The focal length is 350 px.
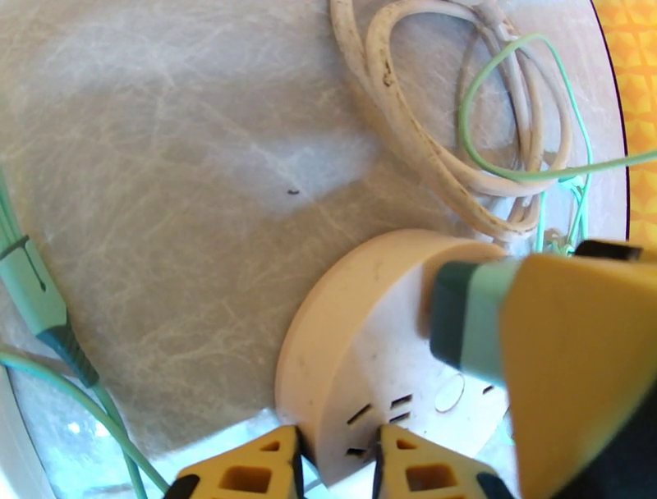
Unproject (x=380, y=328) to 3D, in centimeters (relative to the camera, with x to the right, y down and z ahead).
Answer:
(1.2, 1.6, 8.3)

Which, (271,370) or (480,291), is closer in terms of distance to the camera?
(480,291)

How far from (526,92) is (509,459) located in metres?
0.266

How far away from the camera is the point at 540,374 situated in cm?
3.7

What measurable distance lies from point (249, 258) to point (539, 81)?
0.642 ft

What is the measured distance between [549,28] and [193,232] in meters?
0.270

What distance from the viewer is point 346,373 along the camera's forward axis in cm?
8.1

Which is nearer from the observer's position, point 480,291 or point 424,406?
point 480,291

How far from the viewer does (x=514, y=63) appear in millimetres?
133

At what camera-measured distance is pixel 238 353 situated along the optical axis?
0.095 m

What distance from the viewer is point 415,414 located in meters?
0.095

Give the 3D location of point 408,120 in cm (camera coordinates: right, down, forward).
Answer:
(2.2, -4.0, 9.1)

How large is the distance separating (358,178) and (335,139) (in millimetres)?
14

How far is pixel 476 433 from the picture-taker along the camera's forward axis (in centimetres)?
11.6

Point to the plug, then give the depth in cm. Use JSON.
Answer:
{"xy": [468, 321], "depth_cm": 7.3}

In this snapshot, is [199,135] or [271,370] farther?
[271,370]

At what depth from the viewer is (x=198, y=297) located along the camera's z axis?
8.7cm

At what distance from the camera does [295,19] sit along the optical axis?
85 millimetres
